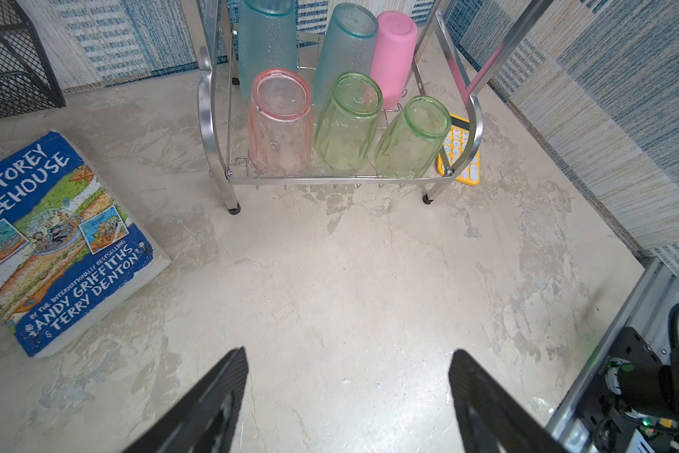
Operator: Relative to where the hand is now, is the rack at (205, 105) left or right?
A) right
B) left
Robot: B) left
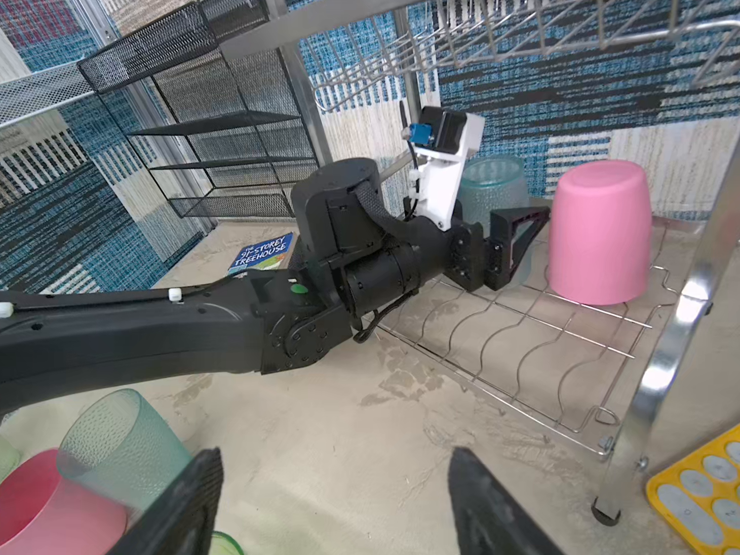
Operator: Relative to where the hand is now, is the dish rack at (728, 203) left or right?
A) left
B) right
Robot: B) right
